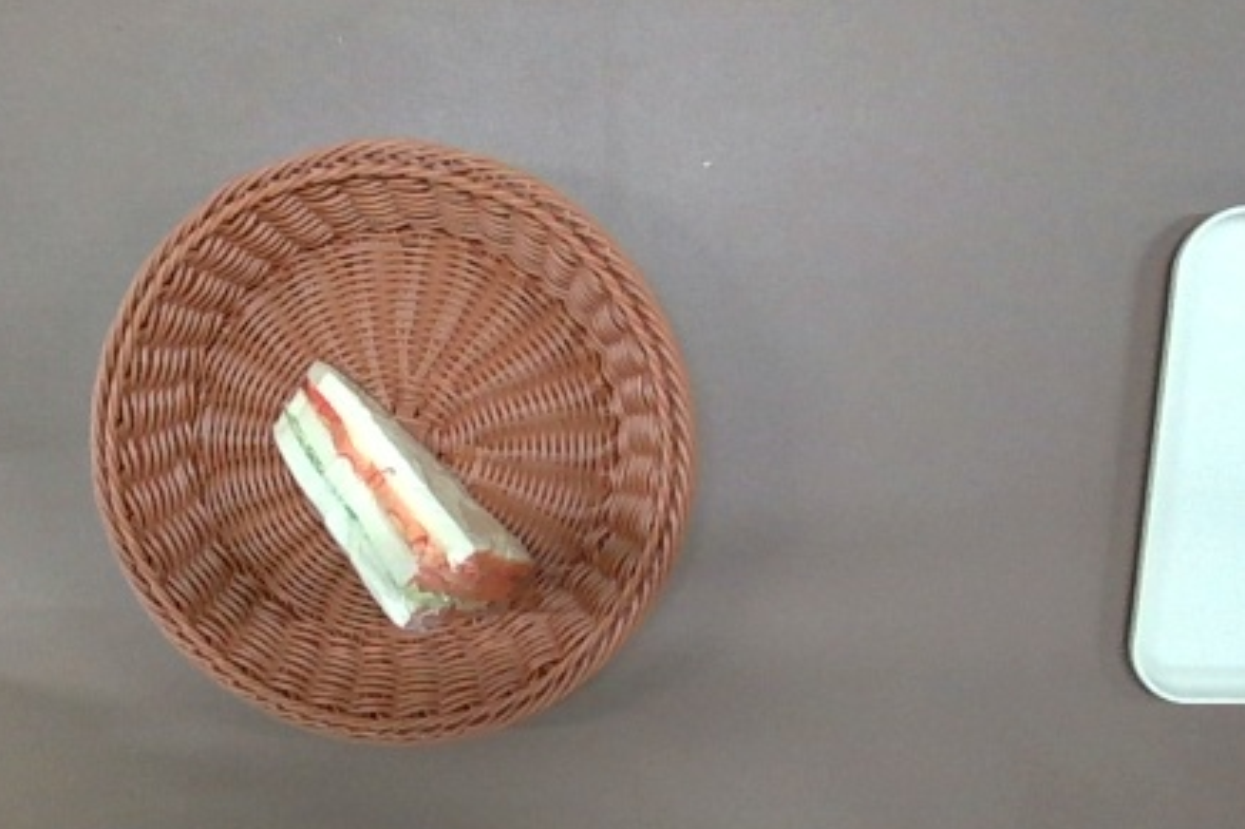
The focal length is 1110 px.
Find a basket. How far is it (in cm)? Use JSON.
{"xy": [195, 286], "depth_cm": 54.1}
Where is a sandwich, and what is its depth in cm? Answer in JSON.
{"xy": [391, 497], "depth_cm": 50.0}
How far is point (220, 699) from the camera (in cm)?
61.4
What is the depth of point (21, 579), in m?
0.602
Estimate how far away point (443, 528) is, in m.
0.482
